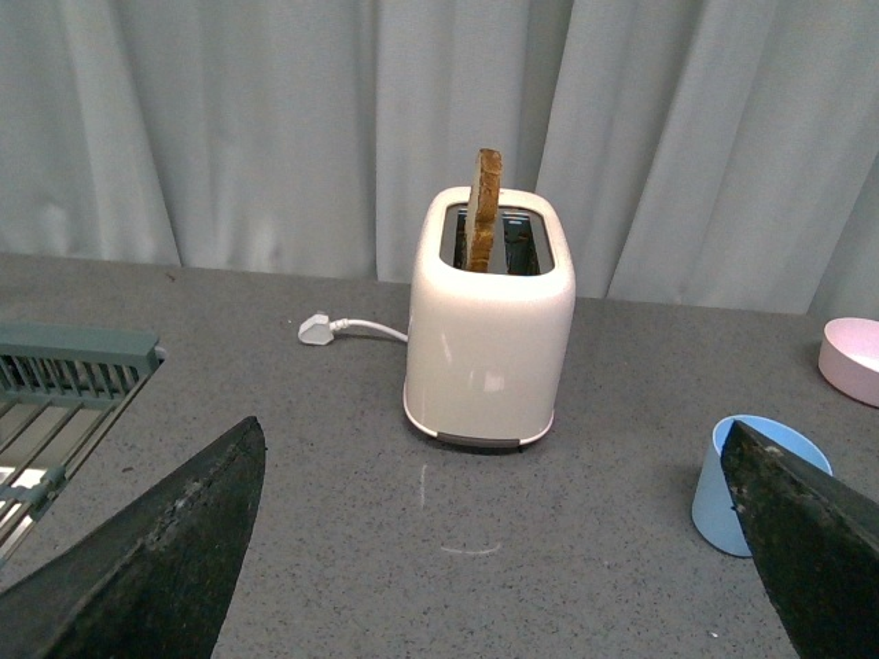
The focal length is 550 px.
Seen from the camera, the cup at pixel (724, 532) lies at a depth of 0.400m.
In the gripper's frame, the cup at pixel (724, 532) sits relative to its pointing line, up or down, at 0.257m down.
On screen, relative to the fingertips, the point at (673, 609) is lower.
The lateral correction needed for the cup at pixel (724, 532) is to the right.
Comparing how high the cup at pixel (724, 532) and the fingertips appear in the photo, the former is lower.
